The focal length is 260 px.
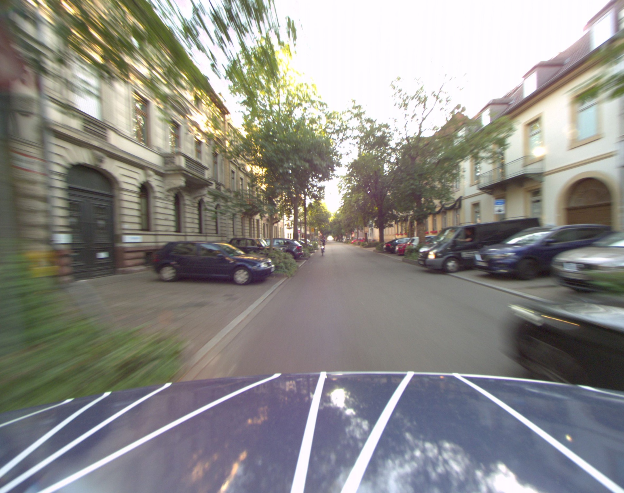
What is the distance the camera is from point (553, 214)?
12.6 m

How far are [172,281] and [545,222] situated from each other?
17.6 m

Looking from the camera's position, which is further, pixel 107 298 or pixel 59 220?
pixel 59 220

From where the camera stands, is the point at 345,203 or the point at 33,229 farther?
the point at 345,203

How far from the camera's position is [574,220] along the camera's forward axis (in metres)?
11.7

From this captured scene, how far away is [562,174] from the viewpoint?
11984 millimetres

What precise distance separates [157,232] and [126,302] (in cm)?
694

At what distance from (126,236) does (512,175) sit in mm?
20907

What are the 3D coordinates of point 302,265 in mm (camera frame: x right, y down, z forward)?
(-575, 1218, 16783)

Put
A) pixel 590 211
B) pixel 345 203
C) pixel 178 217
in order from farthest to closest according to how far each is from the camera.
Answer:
pixel 345 203
pixel 178 217
pixel 590 211

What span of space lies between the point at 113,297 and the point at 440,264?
11.0 m

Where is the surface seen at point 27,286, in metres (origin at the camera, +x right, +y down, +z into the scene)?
(-2.60, 0.37, 2.51)

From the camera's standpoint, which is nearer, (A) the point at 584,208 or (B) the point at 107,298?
(B) the point at 107,298

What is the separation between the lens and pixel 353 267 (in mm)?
14972

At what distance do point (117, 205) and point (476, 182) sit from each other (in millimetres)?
23121

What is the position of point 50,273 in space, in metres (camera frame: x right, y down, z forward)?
(-7.69, 0.79, 8.02)

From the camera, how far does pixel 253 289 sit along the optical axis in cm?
884

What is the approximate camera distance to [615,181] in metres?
9.66

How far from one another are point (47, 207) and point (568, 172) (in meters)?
20.4

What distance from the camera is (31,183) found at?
7424 millimetres

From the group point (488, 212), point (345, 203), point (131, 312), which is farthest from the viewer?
point (345, 203)

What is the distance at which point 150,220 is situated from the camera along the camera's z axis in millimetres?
12663

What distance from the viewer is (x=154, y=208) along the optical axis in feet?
41.7
